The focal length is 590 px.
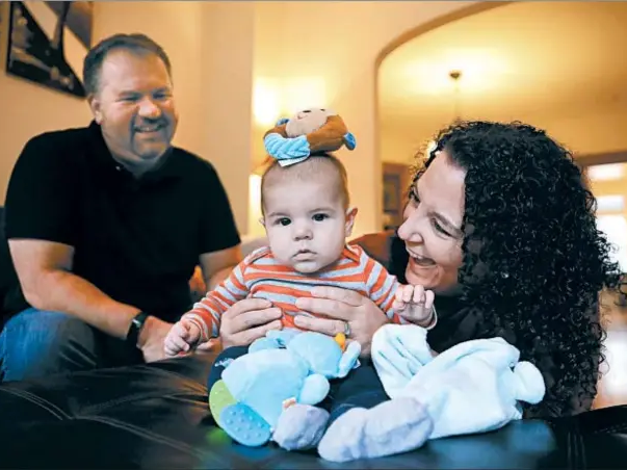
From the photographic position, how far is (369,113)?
2.05 metres

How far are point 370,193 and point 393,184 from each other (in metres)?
0.06

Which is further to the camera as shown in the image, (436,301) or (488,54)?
(488,54)

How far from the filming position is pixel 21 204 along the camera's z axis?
125 centimetres

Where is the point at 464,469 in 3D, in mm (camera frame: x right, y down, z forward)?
(135, 211, 533)

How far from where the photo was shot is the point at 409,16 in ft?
7.80

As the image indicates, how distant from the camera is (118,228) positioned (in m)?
1.36

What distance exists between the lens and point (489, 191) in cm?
74

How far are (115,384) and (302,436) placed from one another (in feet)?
1.35

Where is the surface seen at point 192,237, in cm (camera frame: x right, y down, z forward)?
(-30, 1, 146)

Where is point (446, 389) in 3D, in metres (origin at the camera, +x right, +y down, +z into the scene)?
(0.14, 0.16, 0.61)

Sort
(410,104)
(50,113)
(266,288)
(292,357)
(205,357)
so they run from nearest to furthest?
(292,357), (266,288), (205,357), (50,113), (410,104)

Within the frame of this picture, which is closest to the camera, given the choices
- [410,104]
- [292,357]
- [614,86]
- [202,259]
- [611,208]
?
[292,357]

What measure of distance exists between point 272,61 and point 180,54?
386mm

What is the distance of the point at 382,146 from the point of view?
205 cm

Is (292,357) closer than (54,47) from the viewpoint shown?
Yes

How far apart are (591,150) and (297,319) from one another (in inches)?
161

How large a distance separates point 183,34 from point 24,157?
128 cm

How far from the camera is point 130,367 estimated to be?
102cm

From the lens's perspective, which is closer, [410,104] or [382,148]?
[382,148]

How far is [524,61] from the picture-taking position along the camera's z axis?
331 centimetres

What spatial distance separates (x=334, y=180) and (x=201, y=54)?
2.03 metres

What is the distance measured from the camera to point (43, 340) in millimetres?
1181
